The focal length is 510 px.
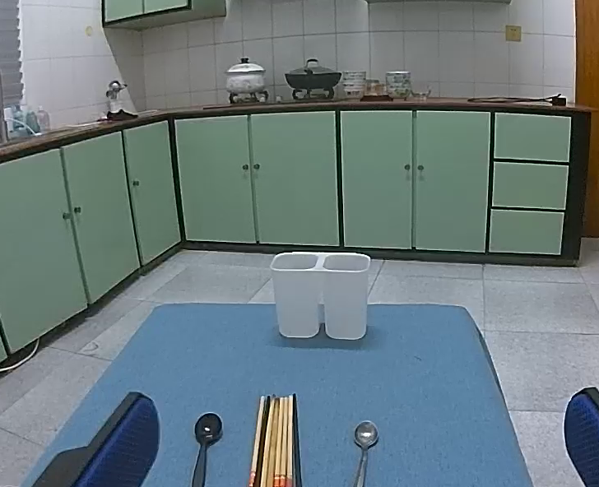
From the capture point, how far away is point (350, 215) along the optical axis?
252.2 cm

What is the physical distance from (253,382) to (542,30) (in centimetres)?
259.2

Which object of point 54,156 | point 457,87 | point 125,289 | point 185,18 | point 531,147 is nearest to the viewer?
point 54,156

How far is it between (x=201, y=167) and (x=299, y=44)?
3.083ft

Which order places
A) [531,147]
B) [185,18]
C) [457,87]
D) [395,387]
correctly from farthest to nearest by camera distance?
[185,18], [457,87], [531,147], [395,387]

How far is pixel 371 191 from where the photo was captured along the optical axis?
8.025 feet

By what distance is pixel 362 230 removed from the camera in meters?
2.532

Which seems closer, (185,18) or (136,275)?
(136,275)

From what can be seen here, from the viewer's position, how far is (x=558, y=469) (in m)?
1.054

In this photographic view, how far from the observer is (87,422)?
2.020 feet

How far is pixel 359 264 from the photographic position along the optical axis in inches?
31.59

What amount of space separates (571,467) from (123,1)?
3105 millimetres

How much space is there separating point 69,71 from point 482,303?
2.479m

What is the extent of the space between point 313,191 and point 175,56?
144.5 centimetres

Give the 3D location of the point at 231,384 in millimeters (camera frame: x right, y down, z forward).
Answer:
(-100, 200, 698)

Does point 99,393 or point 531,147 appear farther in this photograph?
point 531,147

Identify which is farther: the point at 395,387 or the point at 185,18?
the point at 185,18

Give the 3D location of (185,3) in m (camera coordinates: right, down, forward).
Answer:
(-0.662, -1.319, 2.537)

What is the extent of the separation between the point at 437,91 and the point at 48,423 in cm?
248.2

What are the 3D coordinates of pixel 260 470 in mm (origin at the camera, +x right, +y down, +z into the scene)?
(-48, 250, 521)

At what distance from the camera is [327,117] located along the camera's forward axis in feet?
7.858

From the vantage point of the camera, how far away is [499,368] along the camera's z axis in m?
1.531

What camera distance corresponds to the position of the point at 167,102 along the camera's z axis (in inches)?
127.12
